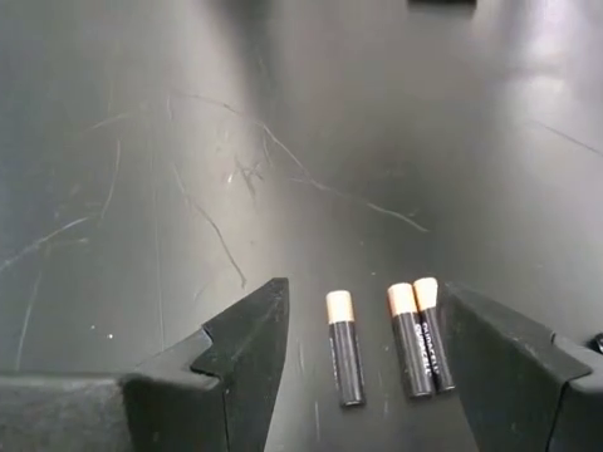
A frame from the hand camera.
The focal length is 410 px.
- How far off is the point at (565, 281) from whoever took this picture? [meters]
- About 0.177 meters.
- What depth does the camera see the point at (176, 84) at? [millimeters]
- Looks like 270 millimeters.
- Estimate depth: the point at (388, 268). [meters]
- Approximately 0.189 meters.
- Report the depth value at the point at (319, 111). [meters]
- Maybe 0.247 meters.
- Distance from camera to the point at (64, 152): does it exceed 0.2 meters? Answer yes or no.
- Yes
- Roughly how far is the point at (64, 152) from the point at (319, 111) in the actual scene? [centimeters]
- Approximately 15.2 centimeters.
